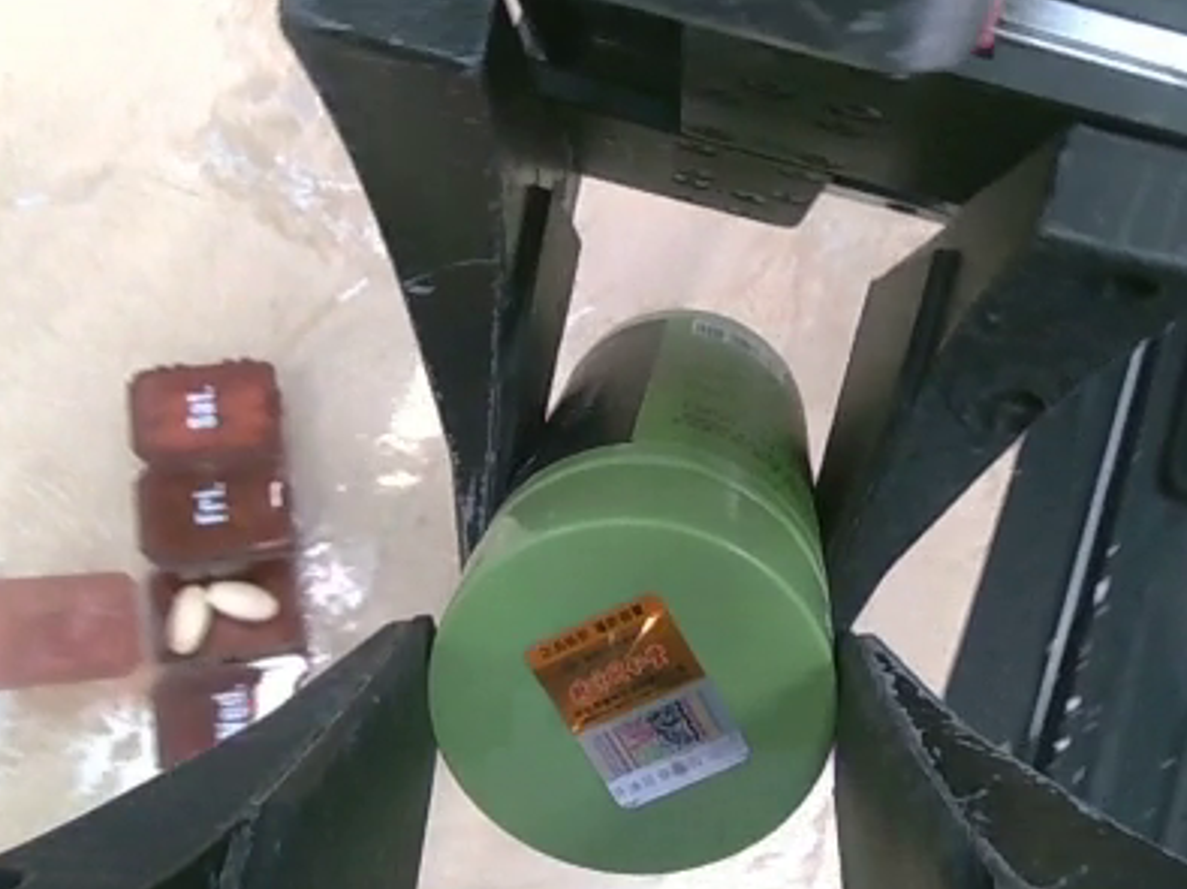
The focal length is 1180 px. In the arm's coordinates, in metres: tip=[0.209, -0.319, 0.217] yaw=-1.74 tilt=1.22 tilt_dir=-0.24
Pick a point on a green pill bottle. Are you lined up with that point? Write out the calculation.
Green pill bottle: pixel (631, 685)
Where the gripper would land if it went straight down: (635, 661)
Gap right in the picture ≈ -0.001 m
Gap up in the picture ≈ -0.004 m
Picture right, in the arm's axes = (cos(yaw), sin(yaw)) = (cos(-1.74), sin(-1.74)) = (-0.168, -0.986)
Picture up, in the arm's axes = (-sin(yaw), cos(yaw)) = (0.986, -0.168)
Move = gap right · picture right + gap up · picture up = -0.001 · (-0.168, -0.986) + (-0.004) · (0.986, -0.168) = (-0.004, 0.002) m
Goal = tip + move = (0.209, -0.319) + (-0.004, 0.002) = (0.205, -0.317) m
Length of the move = √((-0.004)² + 0.002²) = 0.004 m
Lined up (within 0.02 m)? 0.004 < 0.02, so yes
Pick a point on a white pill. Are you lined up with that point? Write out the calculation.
White pill: pixel (242, 601)
Where the gripper would land if it went straight down: (635, 661)
Gap right in the picture ≈ -0.079 m
Gap up in the picture ≈ 0.053 m
Picture right, in the arm's axes = (cos(yaw), sin(yaw)) = (cos(-1.74), sin(-1.74)) = (-0.168, -0.986)
Picture up, in the arm's axes = (-sin(yaw), cos(yaw)) = (0.986, -0.168)
Move = gap right · picture right + gap up · picture up = -0.079 · (-0.168, -0.986) + 0.053 · (0.986, -0.168) = (0.066, 0.069) m
Goal = tip + move = (0.209, -0.319) + (0.066, 0.069) = (0.275, -0.250) m
Length of the move = √(0.066² + 0.069²) = 0.095 m
Lined up (within 0.02 m)? 0.095 ≥ 0.02, so no
